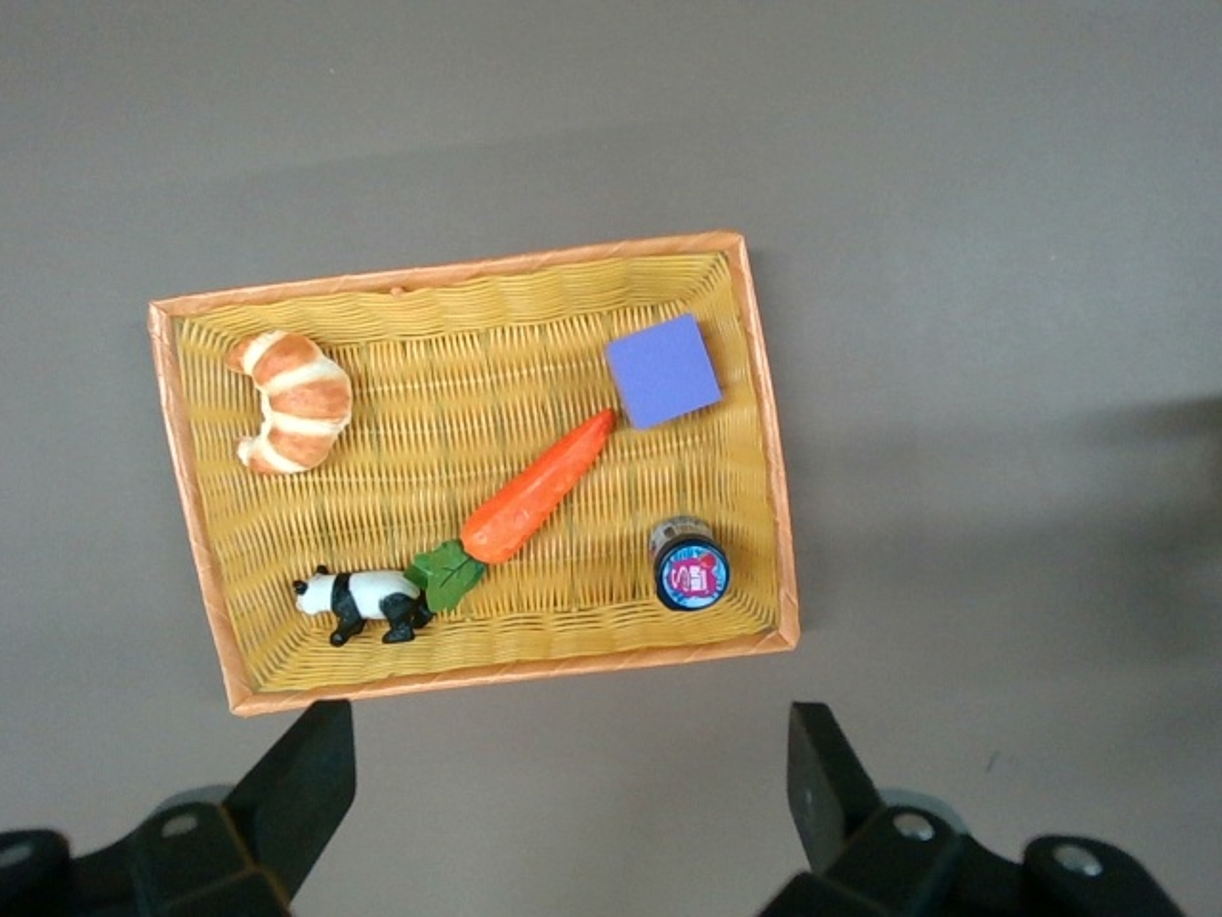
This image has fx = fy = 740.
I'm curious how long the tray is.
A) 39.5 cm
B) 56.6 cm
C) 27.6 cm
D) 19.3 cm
A) 39.5 cm
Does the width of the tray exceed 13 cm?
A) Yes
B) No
A) Yes
